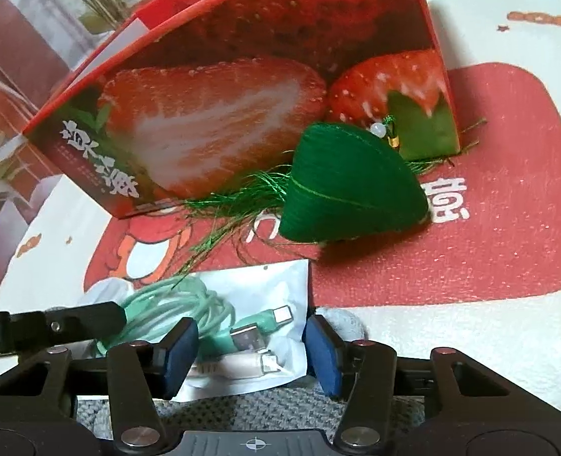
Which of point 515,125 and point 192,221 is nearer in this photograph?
point 515,125

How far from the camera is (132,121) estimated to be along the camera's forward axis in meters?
0.225

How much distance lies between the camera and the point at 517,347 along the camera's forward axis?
4.87 inches

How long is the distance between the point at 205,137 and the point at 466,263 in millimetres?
166

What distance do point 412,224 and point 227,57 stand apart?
0.123 m

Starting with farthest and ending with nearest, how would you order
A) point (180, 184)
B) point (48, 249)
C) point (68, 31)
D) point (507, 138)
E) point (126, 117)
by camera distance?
point (68, 31), point (48, 249), point (180, 184), point (126, 117), point (507, 138)

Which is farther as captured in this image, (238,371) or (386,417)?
(238,371)

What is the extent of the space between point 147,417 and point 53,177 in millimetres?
603

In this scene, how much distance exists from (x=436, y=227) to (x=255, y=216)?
0.118 metres

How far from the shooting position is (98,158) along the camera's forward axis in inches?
10.45

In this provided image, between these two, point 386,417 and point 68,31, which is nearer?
point 386,417

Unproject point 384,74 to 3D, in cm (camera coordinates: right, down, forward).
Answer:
(5.1, -7.4, 16.5)

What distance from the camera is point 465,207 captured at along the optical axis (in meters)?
0.174

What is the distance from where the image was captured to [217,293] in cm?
17.2

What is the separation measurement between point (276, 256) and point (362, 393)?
0.148m

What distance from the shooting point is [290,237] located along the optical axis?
0.574 feet

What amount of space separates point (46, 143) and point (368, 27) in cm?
26.0

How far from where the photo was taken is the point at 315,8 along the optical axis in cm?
14.4

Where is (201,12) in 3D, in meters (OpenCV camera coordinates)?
(-0.035, -0.103, 0.154)

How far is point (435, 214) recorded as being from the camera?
181mm

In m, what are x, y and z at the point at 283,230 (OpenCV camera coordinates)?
(0.001, 0.001, 0.175)

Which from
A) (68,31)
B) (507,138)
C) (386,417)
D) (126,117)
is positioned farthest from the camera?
(68,31)

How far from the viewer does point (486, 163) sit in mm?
182
